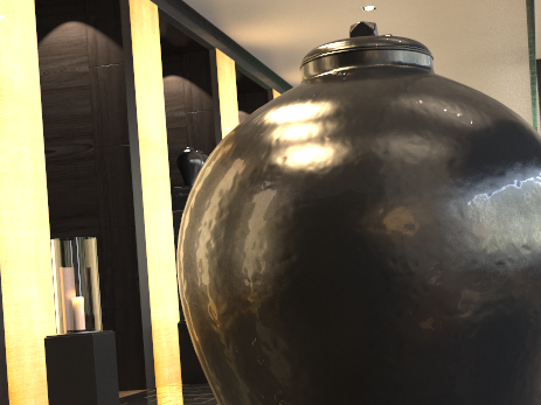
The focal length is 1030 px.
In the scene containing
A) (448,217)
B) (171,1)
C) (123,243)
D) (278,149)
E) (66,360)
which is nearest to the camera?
(448,217)

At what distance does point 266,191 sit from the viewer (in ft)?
2.23

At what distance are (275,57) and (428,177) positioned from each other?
1503 cm

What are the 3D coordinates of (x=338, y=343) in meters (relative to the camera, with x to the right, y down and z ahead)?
(0.04, 0.09, 0.65)

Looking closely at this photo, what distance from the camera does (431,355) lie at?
2.13 feet

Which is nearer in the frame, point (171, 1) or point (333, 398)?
point (333, 398)

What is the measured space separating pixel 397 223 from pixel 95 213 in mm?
10356

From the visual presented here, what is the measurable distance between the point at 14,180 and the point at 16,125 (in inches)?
17.8

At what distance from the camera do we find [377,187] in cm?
65

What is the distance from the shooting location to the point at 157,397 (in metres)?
9.43

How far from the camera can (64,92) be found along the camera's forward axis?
36.1 ft

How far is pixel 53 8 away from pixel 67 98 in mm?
950

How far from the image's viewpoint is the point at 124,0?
10982mm

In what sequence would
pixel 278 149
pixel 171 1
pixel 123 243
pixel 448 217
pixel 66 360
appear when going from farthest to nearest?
pixel 171 1, pixel 123 243, pixel 66 360, pixel 278 149, pixel 448 217

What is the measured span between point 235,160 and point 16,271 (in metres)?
7.71

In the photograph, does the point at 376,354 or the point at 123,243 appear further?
the point at 123,243

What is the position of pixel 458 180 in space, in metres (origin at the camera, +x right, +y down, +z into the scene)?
(0.12, -0.01, 0.66)

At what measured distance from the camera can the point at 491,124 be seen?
698 mm

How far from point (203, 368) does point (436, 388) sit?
188mm

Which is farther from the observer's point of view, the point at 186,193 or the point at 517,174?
the point at 186,193

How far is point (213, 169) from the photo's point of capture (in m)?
0.74

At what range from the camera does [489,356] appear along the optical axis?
2.16 feet

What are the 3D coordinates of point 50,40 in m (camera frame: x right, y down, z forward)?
(-2.26, -1.67, 11.10)
